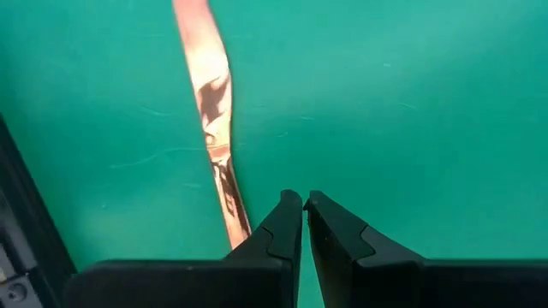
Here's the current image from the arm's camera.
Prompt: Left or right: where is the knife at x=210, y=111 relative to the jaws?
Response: Left

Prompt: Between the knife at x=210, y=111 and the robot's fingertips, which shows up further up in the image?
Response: The knife at x=210, y=111

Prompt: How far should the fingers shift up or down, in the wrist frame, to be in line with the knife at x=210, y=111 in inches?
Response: 1.1 inches up

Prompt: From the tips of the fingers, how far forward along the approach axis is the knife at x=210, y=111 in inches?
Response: 1.7 inches

